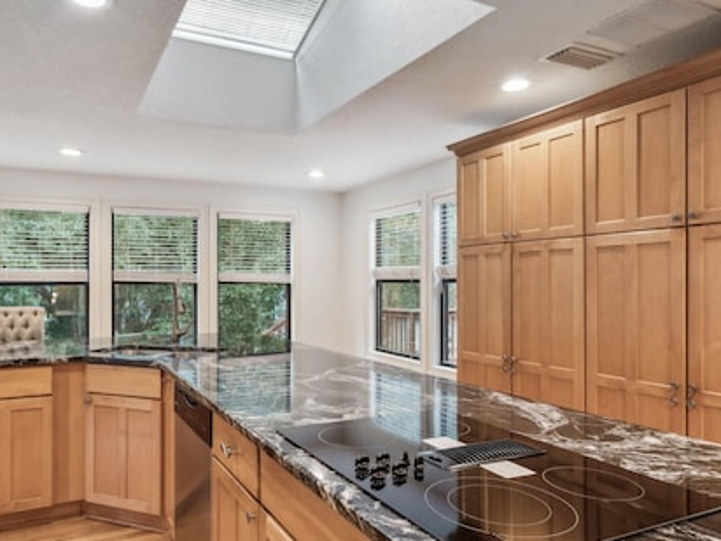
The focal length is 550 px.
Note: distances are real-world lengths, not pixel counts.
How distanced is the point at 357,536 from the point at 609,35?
7.76 feet

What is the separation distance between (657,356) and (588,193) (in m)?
0.85

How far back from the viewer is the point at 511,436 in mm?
1587

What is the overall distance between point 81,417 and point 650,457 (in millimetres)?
2851

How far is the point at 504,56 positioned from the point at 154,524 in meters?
2.99

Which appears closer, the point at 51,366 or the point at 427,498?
the point at 427,498

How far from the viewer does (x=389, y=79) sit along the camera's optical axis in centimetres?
276

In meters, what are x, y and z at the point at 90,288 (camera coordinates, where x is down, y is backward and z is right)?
(0.16, -4.83, -2.53)

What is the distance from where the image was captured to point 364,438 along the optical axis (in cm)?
151

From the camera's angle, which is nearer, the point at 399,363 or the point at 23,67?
the point at 23,67

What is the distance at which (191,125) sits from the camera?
3.38m

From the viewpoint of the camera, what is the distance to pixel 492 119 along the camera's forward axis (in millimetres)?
3542

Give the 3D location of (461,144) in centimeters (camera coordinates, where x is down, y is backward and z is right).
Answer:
(-80, -363, 62)

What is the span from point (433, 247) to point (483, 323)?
1.43 m

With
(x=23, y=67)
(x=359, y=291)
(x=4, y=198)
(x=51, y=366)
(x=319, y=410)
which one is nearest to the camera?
(x=319, y=410)

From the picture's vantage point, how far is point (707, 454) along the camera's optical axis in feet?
4.87

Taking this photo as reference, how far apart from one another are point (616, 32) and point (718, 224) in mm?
902

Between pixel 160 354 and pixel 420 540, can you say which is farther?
pixel 160 354

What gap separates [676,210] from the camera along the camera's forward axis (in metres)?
2.56

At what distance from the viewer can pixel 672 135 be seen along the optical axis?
258 centimetres

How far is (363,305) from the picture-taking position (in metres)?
5.79

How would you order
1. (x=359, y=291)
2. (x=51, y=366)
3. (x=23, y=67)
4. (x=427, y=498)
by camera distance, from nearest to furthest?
(x=427, y=498) < (x=23, y=67) < (x=51, y=366) < (x=359, y=291)

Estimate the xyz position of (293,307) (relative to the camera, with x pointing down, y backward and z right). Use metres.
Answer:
(0.40, -5.86, -0.74)
